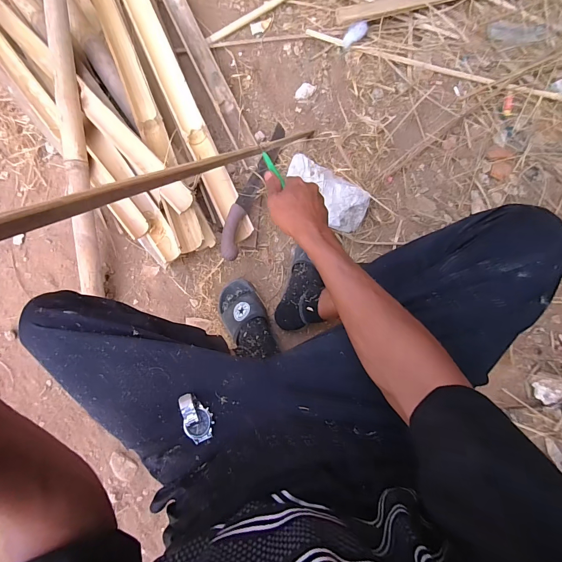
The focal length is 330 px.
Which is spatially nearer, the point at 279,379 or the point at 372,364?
the point at 372,364

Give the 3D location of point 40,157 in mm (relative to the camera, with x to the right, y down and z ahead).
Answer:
(-696, -358, 874)

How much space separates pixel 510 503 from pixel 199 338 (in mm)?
488

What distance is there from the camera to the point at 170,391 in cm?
44.2

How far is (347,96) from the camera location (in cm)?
86.9

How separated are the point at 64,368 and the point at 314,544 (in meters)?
0.39

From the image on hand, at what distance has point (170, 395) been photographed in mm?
441

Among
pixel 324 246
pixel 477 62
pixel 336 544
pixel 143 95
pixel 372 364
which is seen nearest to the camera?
pixel 336 544

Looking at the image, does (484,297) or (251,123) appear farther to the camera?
(251,123)

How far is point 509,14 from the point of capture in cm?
89.8

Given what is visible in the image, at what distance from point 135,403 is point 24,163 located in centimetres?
86.9

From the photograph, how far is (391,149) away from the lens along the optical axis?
0.83 metres

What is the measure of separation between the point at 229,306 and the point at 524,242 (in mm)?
533

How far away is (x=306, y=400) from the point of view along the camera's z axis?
0.43 m

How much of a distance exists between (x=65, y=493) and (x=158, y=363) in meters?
0.20

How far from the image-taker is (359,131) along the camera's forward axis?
845 millimetres

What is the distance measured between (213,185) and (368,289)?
52.3cm

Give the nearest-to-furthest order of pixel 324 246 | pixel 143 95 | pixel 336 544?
1. pixel 336 544
2. pixel 324 246
3. pixel 143 95

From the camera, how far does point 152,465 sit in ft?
1.44

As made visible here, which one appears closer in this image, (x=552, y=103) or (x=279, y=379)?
(x=279, y=379)

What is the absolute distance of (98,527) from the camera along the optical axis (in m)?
0.29

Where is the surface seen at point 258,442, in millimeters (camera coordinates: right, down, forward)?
(-29, 193, 393)

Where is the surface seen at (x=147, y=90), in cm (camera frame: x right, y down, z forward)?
(-34.1, -48.4, 79.0)
